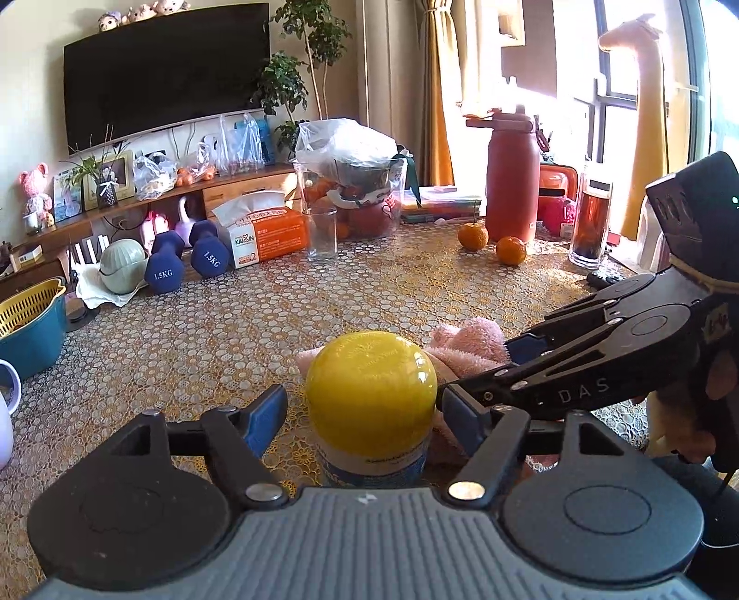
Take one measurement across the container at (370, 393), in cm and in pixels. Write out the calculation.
Physical size ≈ 5.1 cm
Edge pixels: (307, 408), (434, 408)
Size in the image = 434 - 307 = 127 px
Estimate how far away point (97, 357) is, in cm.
32.4
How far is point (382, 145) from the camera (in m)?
0.590
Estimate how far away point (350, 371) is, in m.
0.131
